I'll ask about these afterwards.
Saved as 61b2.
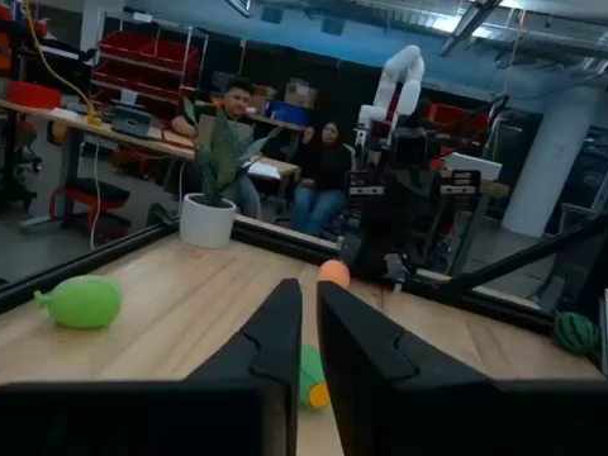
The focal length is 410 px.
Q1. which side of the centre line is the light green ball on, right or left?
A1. Left

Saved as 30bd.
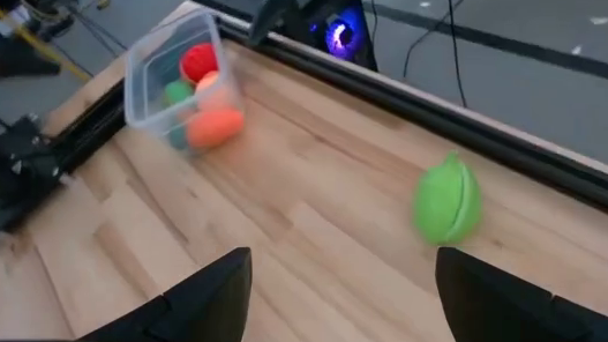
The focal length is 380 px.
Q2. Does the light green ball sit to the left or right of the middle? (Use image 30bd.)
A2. Right

